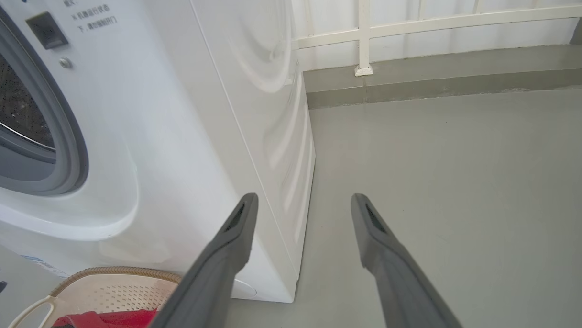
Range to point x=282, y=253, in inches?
14.3 inches.
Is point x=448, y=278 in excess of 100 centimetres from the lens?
No.
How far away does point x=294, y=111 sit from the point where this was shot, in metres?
0.492 metres.
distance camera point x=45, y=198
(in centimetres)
33.3 centimetres.
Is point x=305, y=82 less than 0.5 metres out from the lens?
No.
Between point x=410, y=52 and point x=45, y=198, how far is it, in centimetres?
135.0 centimetres.
